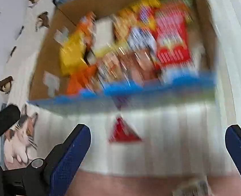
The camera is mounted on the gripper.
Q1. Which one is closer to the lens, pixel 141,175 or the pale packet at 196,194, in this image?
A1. the pale packet at 196,194

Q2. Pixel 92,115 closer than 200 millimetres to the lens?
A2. no

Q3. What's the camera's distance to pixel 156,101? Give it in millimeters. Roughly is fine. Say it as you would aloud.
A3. two hundred forty-two millimetres

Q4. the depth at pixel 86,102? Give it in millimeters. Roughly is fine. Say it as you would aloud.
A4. two hundred sixty millimetres

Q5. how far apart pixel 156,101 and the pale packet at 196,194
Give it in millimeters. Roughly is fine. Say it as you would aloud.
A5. one hundred fifty-seven millimetres

